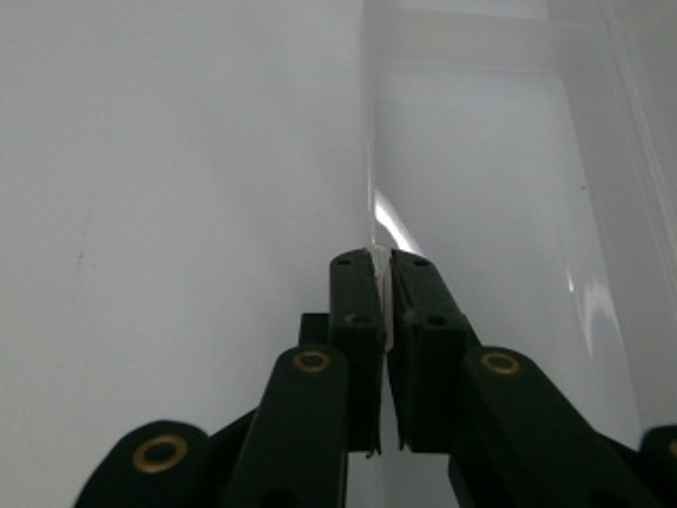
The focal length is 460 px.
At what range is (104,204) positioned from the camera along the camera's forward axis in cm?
13.3

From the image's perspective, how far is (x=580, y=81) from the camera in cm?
13.7

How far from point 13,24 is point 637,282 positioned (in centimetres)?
21.0

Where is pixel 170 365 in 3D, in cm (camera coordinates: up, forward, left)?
(-2.8, 11.6, 4.3)

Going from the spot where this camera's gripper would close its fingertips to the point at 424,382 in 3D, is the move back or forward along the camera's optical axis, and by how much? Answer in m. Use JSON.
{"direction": "back", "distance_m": 0.046}

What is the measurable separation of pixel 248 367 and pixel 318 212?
0.156 ft

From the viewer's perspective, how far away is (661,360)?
100mm

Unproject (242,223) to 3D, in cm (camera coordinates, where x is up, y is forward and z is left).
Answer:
(0.9, 13.2, 2.8)

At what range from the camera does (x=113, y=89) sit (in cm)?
14.9

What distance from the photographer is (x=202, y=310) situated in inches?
4.79

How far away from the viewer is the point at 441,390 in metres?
0.066

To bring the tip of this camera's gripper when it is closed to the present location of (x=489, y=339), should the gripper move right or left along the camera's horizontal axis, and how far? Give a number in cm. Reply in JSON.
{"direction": "right", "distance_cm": 2.7}

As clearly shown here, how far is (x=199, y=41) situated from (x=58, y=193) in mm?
70

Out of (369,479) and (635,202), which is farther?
(635,202)

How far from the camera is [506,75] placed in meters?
0.133

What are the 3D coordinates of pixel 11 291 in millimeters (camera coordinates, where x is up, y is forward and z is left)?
(-10, 122, 88)

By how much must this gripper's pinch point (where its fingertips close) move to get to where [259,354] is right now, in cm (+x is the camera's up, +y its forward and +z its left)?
(-1.9, 0.5, 2.7)

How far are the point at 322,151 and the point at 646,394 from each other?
104 mm

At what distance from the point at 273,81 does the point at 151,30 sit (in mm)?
50

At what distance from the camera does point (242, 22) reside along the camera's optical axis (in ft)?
0.533

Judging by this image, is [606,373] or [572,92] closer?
[606,373]

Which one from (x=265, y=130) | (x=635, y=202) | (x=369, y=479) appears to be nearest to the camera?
(x=369, y=479)

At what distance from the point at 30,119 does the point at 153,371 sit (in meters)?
0.093

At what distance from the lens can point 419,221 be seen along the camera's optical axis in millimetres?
109

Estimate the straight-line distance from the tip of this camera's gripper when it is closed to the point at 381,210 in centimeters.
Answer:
1.8

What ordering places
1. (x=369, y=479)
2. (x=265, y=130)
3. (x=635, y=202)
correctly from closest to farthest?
(x=369, y=479), (x=635, y=202), (x=265, y=130)

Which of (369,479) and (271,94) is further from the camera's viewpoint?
(271,94)
